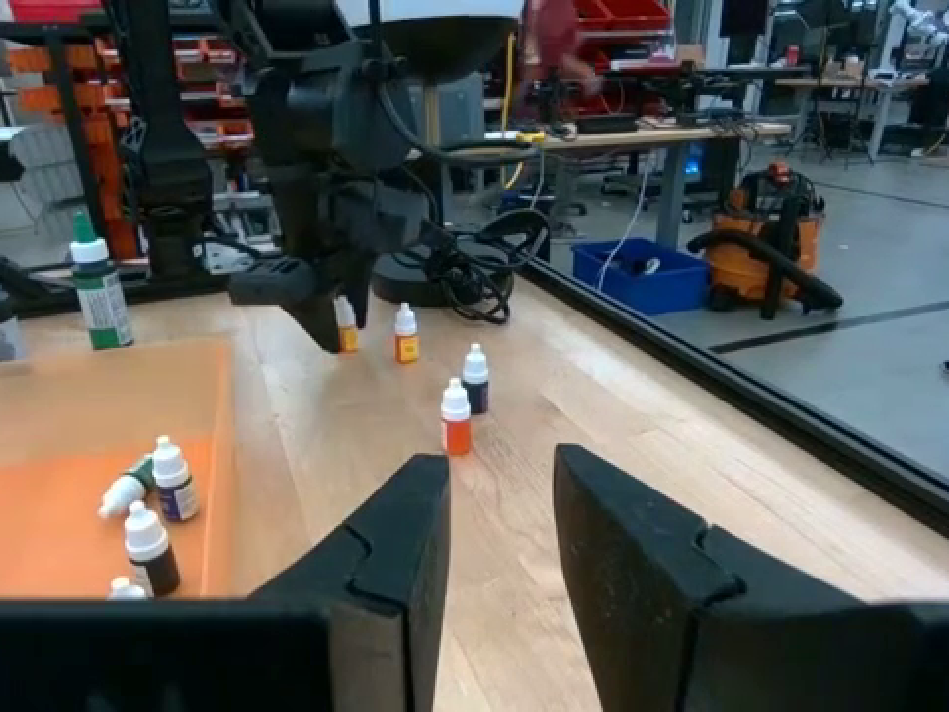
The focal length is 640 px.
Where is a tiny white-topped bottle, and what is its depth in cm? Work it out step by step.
Pixel: (180, 505)
Endpoints: (161, 438), (183, 518)
Size in the image = sqrt((183 - 161)**2 + (518 - 438)**2) = 83 px
True size ~ 4.6 cm
Depth = focal length * true size / size in the image = 640 * 4.6 / 83 = 35.5 cm
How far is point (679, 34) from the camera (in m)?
3.635
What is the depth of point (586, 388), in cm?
47.1
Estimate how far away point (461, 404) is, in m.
0.388
